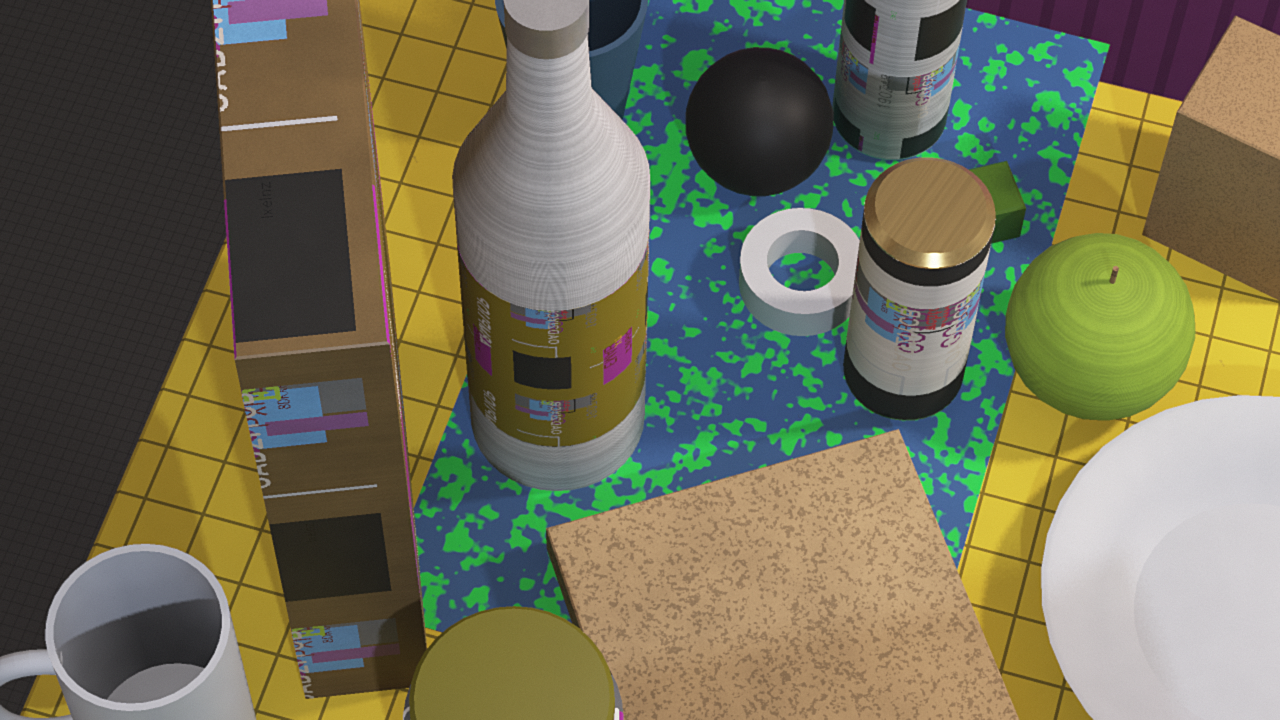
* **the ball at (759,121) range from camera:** 1.34 meters
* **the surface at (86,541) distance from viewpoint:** 2.20 meters
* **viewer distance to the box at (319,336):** 1.02 meters
